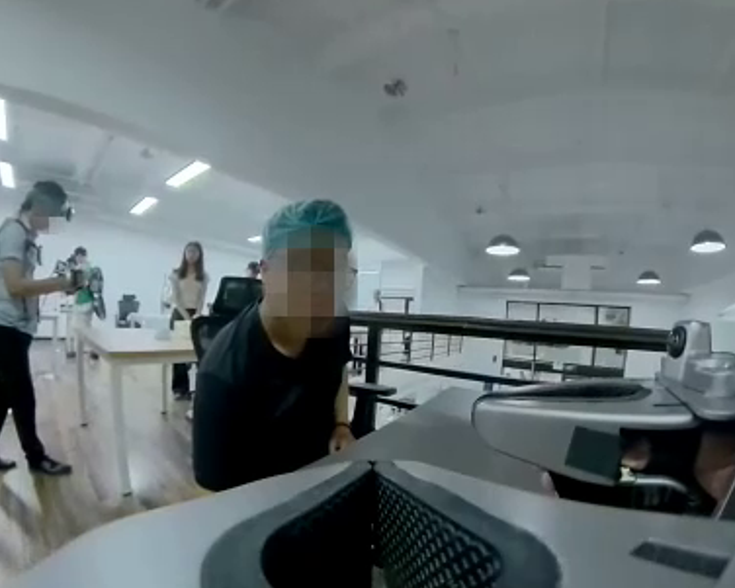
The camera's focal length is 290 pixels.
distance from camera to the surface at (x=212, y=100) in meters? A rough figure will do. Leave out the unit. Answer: 2.0
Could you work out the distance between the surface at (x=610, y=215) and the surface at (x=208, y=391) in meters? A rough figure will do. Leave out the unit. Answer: 6.5
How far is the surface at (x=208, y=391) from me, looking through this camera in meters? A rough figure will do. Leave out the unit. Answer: 0.5
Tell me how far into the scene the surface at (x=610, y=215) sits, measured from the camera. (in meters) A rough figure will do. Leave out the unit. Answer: 4.6
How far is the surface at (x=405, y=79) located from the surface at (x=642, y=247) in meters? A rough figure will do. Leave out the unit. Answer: 5.6
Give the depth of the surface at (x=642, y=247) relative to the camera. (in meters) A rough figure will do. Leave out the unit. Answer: 4.7
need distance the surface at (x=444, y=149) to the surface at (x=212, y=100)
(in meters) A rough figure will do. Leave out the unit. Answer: 3.1
